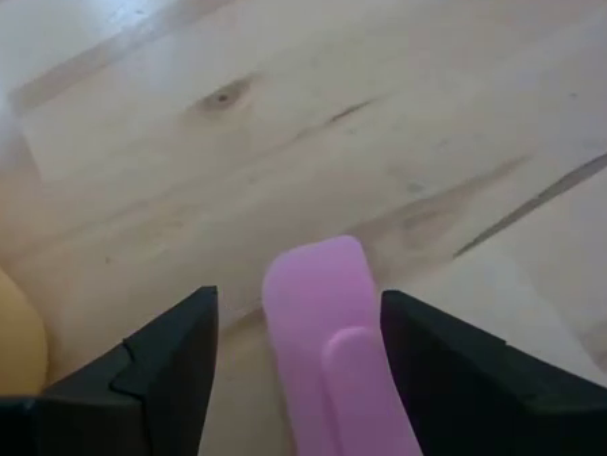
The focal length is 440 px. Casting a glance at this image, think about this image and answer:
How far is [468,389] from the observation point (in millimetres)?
72

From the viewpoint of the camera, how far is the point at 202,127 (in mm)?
145

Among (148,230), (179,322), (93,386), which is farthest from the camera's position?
(148,230)

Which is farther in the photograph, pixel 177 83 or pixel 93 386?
pixel 177 83

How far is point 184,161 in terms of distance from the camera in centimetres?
14.2

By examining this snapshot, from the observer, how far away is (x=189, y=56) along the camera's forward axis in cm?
15.4

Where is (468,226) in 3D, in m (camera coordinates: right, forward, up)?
(0.047, 0.132, 0.000)

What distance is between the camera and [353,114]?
14.6 centimetres

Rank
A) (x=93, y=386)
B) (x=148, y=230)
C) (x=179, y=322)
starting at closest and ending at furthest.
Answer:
1. (x=93, y=386)
2. (x=179, y=322)
3. (x=148, y=230)

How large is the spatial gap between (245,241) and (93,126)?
0.069 metres

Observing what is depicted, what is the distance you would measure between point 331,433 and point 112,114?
0.406 ft

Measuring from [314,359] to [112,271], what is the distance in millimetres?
67

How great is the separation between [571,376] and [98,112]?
0.494 feet

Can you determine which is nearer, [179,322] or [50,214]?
[179,322]

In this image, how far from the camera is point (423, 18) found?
15.6 cm

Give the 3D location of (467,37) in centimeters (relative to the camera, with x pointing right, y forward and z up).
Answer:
(5.5, 15.4, 6.5)

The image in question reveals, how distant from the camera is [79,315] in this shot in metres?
0.126

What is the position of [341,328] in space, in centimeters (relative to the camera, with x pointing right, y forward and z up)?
(1.0, 12.5, -2.8)

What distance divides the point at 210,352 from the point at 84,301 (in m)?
0.059

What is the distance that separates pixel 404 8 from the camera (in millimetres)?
157

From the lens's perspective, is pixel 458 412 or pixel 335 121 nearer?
pixel 458 412

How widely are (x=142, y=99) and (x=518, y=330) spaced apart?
138 millimetres

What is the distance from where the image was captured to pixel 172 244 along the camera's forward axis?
0.437 feet
